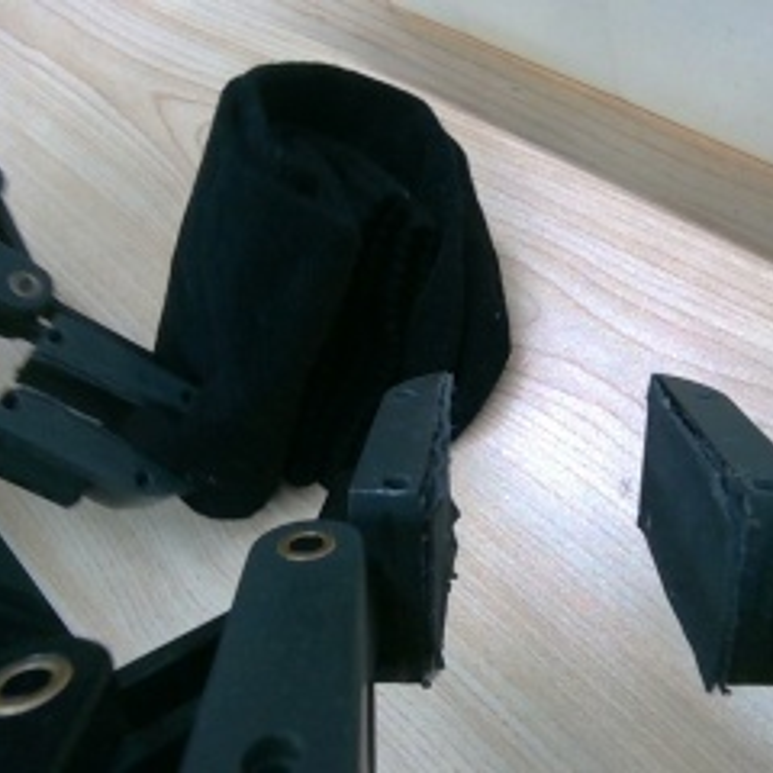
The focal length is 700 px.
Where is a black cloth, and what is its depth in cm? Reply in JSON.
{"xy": [336, 291], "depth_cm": 15.5}
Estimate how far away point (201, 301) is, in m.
0.154
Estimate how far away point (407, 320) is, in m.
0.168
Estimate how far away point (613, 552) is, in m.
0.148
